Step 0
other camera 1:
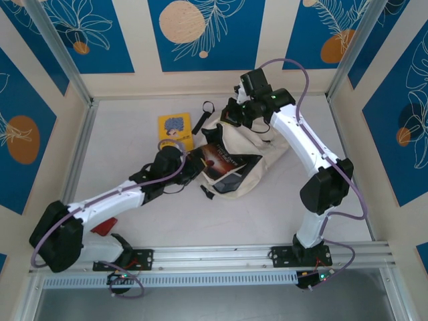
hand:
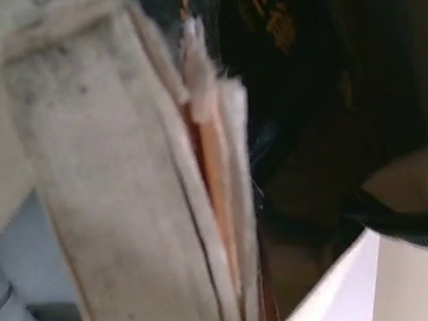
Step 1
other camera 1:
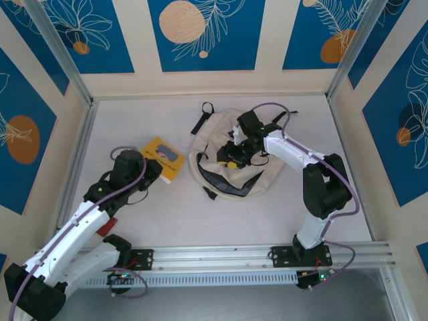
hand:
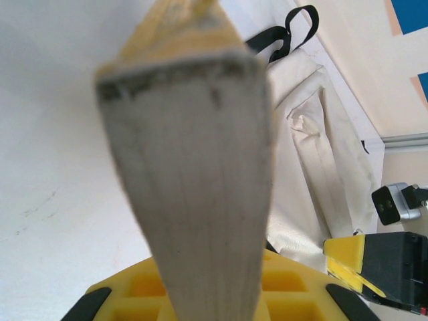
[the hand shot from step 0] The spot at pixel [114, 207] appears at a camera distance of 50mm.
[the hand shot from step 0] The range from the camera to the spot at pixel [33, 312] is 214mm.
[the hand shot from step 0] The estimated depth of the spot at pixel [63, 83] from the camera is 47mm.
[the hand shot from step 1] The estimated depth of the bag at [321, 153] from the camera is 356mm.
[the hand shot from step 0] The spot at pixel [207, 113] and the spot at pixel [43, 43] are 15mm apart.
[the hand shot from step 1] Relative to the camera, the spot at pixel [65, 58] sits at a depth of 227mm.
